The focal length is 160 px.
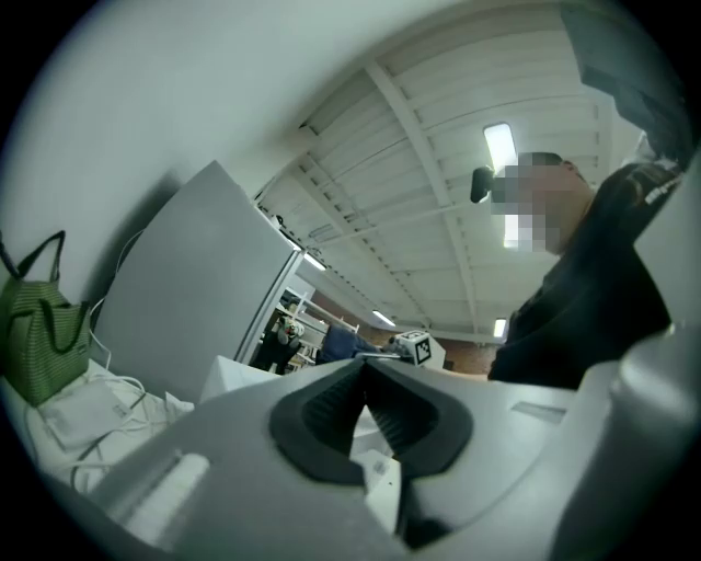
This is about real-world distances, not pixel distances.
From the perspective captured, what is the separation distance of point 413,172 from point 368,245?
144.1cm

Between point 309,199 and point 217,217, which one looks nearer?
point 217,217

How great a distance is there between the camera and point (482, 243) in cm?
190.6

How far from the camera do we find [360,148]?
4.739 feet

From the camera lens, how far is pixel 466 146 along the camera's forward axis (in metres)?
1.074

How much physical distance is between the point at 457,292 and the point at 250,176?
11.829 ft

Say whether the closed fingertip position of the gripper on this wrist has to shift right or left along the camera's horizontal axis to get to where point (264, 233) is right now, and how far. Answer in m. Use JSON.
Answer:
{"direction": "left", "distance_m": 0.392}

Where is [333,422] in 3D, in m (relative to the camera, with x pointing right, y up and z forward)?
(-0.013, -0.078, 0.072)

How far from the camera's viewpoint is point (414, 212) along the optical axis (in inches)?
75.70

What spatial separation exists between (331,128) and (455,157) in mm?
1231

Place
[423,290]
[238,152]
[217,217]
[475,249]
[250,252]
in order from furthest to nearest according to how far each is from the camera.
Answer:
[423,290], [475,249], [238,152], [250,252], [217,217]

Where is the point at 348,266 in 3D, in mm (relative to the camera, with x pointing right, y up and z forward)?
(-178, 232, 3445)

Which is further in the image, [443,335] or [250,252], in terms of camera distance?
[443,335]

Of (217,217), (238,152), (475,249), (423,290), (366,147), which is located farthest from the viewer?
(423,290)

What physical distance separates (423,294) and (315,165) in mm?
3154

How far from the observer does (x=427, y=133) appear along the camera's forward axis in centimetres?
111.2

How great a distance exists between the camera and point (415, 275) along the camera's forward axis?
303.6 centimetres

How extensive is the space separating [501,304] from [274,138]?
14.920ft

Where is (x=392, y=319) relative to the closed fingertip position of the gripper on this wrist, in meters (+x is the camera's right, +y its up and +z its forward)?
(0.892, -1.010, 4.001)

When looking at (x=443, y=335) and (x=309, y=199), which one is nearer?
(x=309, y=199)

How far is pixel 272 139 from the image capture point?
111.1cm

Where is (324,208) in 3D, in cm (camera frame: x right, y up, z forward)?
(-45.2, 95.9, 217.3)

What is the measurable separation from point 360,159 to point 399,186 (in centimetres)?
51.9

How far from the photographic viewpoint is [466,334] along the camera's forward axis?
11.868 feet

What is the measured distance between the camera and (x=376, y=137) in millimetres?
1302

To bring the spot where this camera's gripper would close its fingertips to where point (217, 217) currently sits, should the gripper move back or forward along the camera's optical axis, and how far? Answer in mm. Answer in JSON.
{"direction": "forward", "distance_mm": 346}

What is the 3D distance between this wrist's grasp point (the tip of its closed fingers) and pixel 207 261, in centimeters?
61.8
